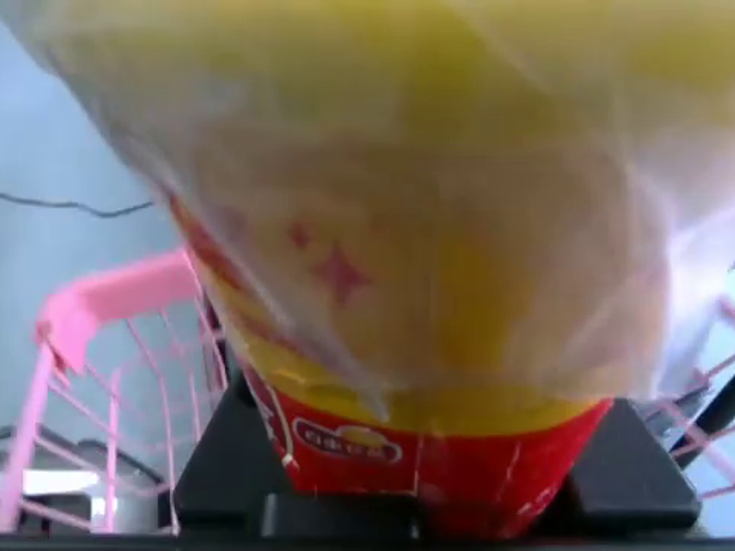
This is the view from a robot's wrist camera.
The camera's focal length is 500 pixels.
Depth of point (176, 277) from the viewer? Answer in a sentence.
From where the picture was taken, point (176, 277) is about 28.2 cm away.

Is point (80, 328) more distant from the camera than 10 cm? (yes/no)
Yes.

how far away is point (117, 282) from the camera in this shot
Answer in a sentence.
Point (117, 282) is at a depth of 27.1 cm.

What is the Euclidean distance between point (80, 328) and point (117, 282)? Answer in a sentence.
A straight line from point (80, 328) to point (117, 282) would be 3.1 cm long.

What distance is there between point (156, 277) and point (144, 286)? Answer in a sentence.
As the crow flies, point (156, 277) to point (144, 286) is 0.8 cm.

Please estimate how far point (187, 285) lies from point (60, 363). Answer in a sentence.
Point (187, 285) and point (60, 363) are 7.5 cm apart.

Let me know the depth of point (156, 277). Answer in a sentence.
The z-distance from the camera to point (156, 277) is 27.8 cm.

